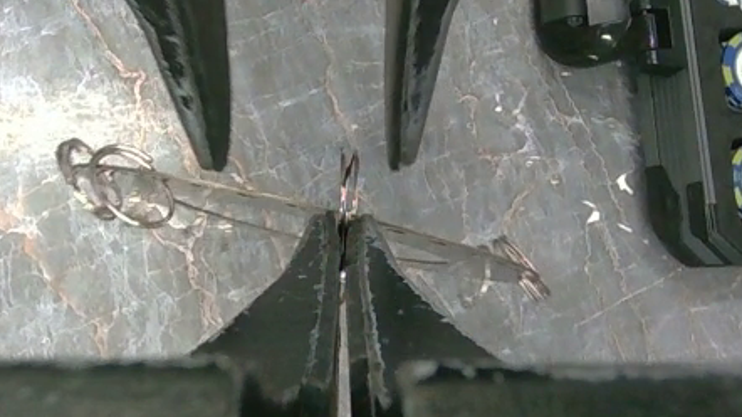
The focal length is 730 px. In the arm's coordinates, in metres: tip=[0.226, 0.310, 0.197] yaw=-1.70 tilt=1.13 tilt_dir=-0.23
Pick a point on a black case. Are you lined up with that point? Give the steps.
Black case: at (668, 36)
Where the gripper would land if it went straight down: (264, 279)
Gap right in the image ~ 0.177 m
Gap up in the image ~ 0.108 m
Image right, in the arm's axes = (cos(yaw), sin(yaw)) = (cos(-1.70), sin(-1.70)) = (-0.129, -0.992)
Image up, in the arm's axes = (-sin(yaw), cos(yaw)) = (0.992, -0.129)
Move = gap right * image right + gap up * image up = 0.177 * (-0.129, -0.992) + 0.108 * (0.992, -0.129) = (0.084, -0.190) m
New position = tip + move = (0.226, 0.310) + (0.084, -0.190) = (0.310, 0.120) m
Length of the move = sqrt(0.084**2 + (-0.190)**2) = 0.208 m
Lined up (within 0.02 m)? 0.208 >= 0.02, so no
